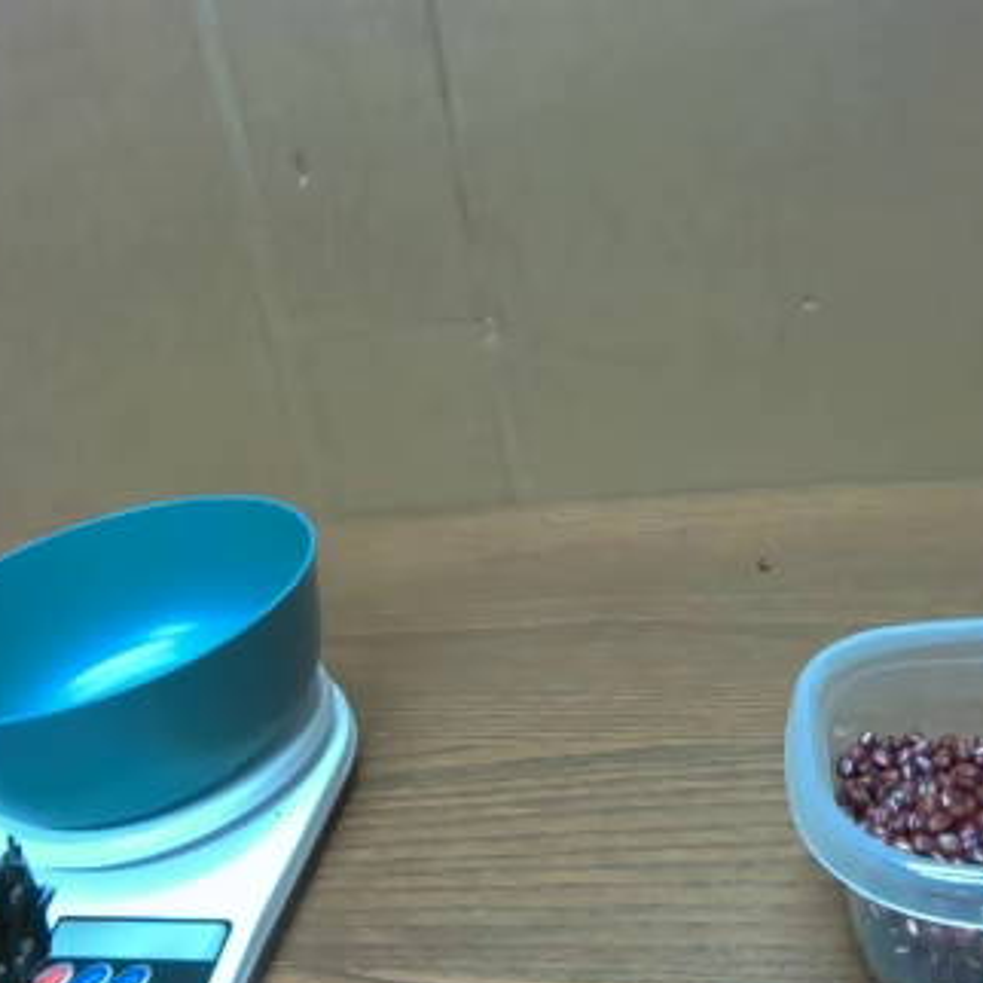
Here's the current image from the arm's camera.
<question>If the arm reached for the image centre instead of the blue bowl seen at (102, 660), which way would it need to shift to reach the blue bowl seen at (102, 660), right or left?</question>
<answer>left</answer>
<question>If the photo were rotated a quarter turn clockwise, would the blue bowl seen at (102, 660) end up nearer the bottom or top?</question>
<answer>top</answer>
